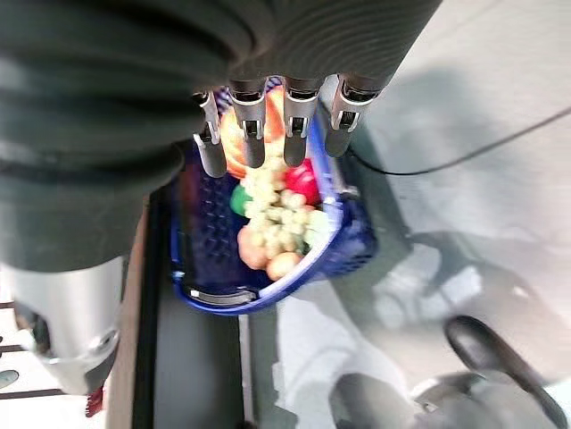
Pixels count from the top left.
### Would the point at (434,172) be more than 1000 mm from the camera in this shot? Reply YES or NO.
NO

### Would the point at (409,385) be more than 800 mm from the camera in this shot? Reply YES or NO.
NO

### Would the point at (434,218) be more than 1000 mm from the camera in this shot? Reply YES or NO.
NO

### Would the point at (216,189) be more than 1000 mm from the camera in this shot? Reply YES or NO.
NO

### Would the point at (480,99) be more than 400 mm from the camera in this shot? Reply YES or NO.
YES

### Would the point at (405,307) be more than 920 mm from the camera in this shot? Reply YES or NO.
NO

